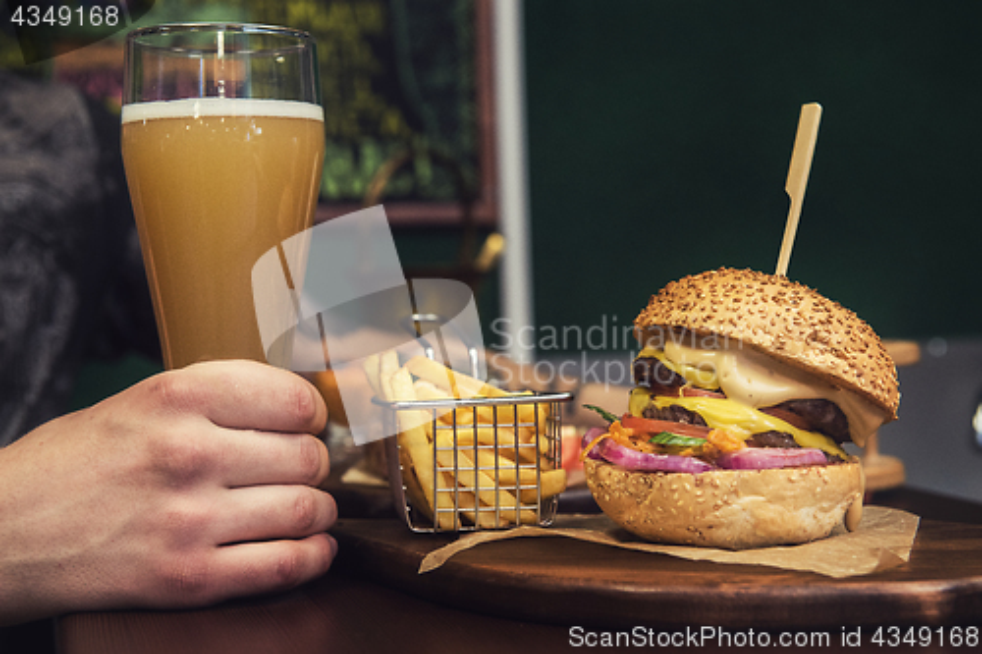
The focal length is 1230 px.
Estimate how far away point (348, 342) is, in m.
0.625
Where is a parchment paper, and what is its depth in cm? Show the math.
Location: (819, 554)
Opposite edges: (435, 550), (910, 546)
Apparent size = √((910 − 435)² + (550 − 546)²) = 475 px
Physical size ≈ 19.0 cm
Distance from the camera = focal length × physical size / apparent size = 1230 × 19.0 / 475 = 49.2 cm
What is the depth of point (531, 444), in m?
0.512
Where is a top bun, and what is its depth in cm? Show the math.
Location: (780, 327)
Opposite edges: (664, 287), (896, 370)
Apparent size = √((896 − 664)² + (370 − 287)²) = 246 px
Physical size ≈ 10.3 cm
Distance from the camera = focal length × physical size / apparent size = 1230 × 10.3 / 246 = 51.5 cm
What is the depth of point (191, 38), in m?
0.460
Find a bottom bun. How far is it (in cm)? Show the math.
Location: (727, 503)
Opposite edges: (598, 503), (859, 499)
Apparent size = √((859 − 598)² + (503 − 499)²) = 261 px
Physical size ≈ 10.7 cm
Distance from the camera = focal length × physical size / apparent size = 1230 × 10.7 / 261 = 50.4 cm
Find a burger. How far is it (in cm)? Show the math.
Location: (741, 415)
Opposite edges: (611, 517), (859, 321)
Apparent size = √((859 − 611)² + (517 − 321)²) = 316 px
Physical size ≈ 13.2 cm
Distance from the camera = focal length × physical size / apparent size = 1230 × 13.2 / 316 = 51.4 cm
